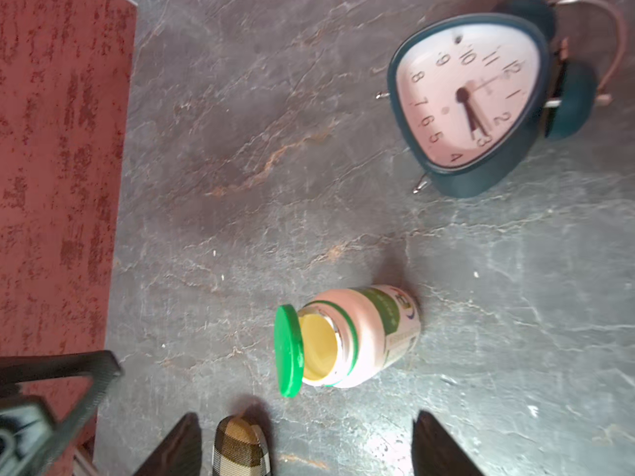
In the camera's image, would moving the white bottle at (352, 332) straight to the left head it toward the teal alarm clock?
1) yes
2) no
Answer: 2
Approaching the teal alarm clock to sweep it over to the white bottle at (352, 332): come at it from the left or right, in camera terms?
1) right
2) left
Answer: 1
